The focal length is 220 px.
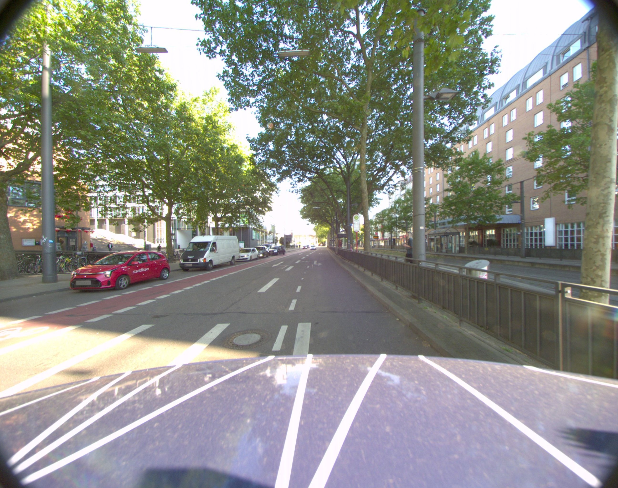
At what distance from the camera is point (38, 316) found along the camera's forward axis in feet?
18.9

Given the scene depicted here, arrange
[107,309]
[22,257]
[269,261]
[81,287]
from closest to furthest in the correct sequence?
[107,309], [81,287], [22,257], [269,261]

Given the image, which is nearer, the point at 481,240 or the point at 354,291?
the point at 354,291

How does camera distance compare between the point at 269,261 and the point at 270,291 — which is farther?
the point at 269,261

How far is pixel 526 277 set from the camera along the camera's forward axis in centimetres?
1042

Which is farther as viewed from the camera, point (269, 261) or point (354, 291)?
point (269, 261)

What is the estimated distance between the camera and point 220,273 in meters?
13.7

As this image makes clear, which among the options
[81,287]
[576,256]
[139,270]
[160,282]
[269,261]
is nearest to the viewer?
[81,287]

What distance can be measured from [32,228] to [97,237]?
26.8m

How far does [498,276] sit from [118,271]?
16926mm

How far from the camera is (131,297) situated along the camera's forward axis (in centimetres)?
749

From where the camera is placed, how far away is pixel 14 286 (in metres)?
9.29

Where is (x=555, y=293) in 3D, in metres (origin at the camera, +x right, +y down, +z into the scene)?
(8.17, 1.56, 7.22)

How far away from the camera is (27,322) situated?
526cm

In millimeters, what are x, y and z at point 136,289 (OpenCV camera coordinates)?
(-7209, 1805, 9032)

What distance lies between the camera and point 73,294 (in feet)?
25.0

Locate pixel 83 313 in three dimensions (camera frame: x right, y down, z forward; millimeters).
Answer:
(-6208, 1831, 5937)

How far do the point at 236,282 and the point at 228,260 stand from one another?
316 inches

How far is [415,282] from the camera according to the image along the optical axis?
16.4 feet

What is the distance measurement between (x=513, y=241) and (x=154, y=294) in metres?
46.9

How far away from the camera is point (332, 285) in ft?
28.5

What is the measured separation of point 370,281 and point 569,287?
24.3 ft

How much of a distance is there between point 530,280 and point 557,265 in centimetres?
485
